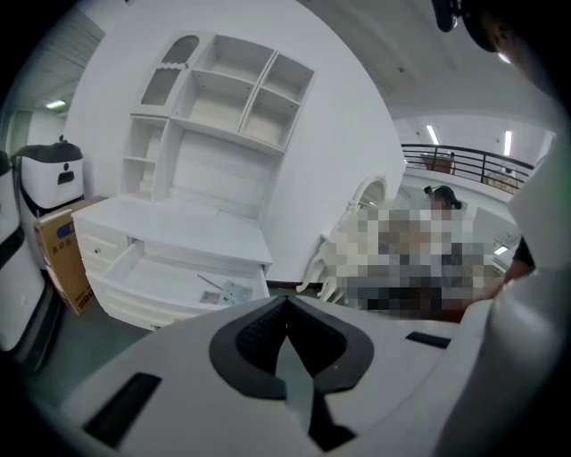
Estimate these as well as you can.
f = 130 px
<question>Tell me the distance from the viewpoint to pixel (215,259). Tell me briefly.</question>
<answer>Roughly 0.557 m.</answer>
<question>Please tell me the depth of pixel (265,328) as seen from the camera. Tell me briefly.</question>
<answer>Roughly 0.073 m.</answer>
<question>Which object has the greater depth, pixel (209,303) or pixel (196,211)? Tell me briefly.</question>
<answer>Pixel (196,211), I'd say.</answer>
<question>Which has the larger distance to the camera, pixel (237,291) or pixel (223,128)? Tell me briefly.</question>
<answer>It's pixel (223,128).</answer>
